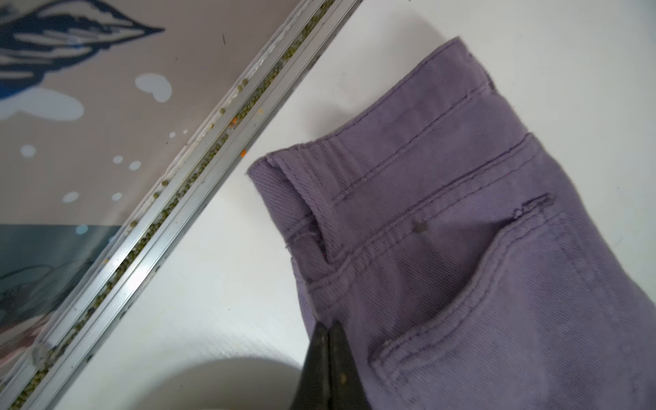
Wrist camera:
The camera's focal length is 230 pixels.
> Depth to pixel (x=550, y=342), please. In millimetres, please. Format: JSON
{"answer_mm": 127}
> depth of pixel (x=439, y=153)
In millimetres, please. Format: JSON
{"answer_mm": 149}
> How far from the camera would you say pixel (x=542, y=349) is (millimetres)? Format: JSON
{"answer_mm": 127}
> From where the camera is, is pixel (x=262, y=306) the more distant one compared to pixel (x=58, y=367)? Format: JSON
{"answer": false}
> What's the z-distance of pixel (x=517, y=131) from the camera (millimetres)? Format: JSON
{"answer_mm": 146}
